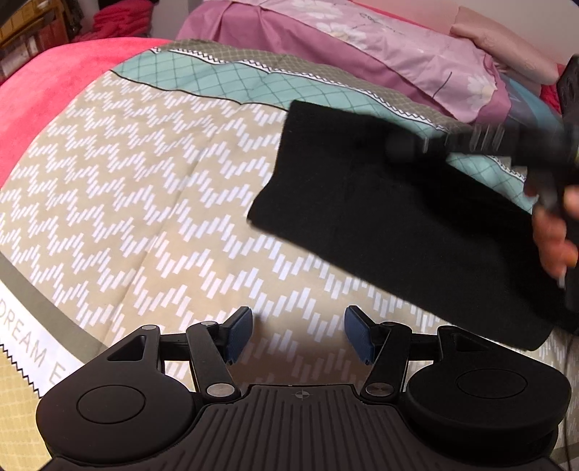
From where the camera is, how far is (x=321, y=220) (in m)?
0.215

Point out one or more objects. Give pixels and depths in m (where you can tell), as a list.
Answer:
- bedspread (152,188): 0.212 m
- coral-red blanket (61,79)
- black pants (409,232): 0.222 m

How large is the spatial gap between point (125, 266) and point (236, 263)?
90 millimetres

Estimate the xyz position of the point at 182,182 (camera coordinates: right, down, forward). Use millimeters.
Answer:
(-103, -56, 219)

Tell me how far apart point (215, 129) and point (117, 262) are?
0.520 feet

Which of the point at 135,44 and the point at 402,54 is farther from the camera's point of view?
the point at 402,54

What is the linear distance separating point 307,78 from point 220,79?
0.111m

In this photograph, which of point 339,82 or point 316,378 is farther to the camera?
point 339,82

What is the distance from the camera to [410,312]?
0.189 meters

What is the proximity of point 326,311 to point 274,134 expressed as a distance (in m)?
0.178

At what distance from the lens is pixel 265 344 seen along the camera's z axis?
0.546 feet

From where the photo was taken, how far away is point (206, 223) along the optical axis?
204 millimetres

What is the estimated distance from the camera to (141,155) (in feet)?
0.747

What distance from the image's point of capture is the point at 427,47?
591 mm

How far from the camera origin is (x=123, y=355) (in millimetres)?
75

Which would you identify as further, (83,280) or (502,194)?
(502,194)

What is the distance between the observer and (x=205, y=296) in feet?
0.576

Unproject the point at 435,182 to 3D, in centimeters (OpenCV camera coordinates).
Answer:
(14.1, -6.4, 24.7)
